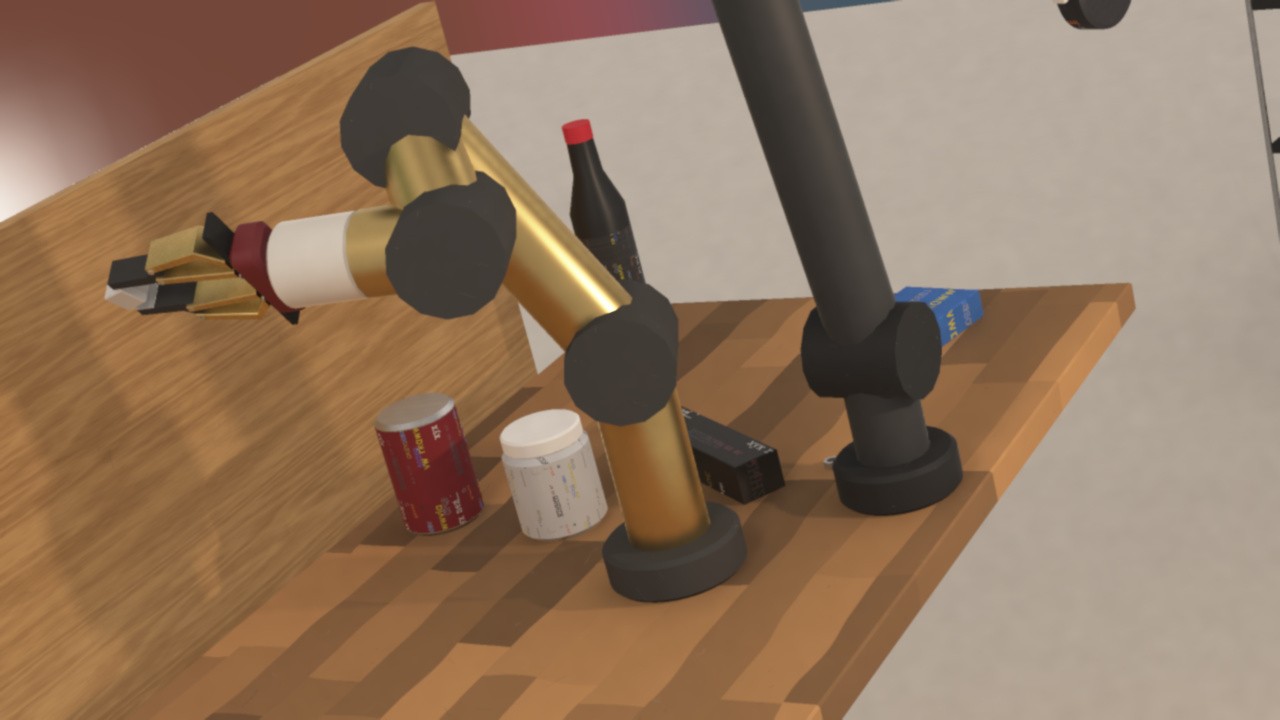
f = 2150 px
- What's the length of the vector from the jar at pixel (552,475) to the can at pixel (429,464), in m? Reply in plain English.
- A string stretched from the jar at pixel (552,475) to the can at pixel (429,464) would measure 0.13 m.
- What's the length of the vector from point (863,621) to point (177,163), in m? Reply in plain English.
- A string stretched from point (863,621) to point (177,163) would measure 0.81 m.
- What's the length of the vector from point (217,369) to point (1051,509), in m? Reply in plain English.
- A string stretched from point (217,369) to point (1051,509) would measure 1.66 m.
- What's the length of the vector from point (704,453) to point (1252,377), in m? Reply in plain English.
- A string stretched from point (704,453) to point (1252,377) would measure 1.99 m.
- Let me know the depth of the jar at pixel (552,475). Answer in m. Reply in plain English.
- The camera sees the jar at pixel (552,475) at a depth of 1.81 m.
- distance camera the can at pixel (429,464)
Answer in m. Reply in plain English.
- As far as I can tell, the can at pixel (429,464) is 1.88 m from the camera.
